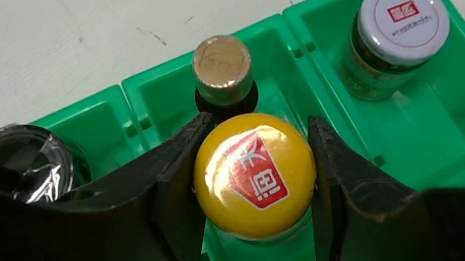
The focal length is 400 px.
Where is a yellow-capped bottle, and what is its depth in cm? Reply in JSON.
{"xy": [254, 175], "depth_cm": 10.6}
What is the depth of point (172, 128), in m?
0.319
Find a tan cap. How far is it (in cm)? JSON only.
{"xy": [223, 62], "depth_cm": 18.9}
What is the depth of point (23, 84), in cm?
33.5
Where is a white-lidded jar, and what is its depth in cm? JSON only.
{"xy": [402, 19], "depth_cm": 26.7}
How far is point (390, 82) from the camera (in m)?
0.300
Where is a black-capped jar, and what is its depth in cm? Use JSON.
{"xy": [19, 153], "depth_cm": 20.5}
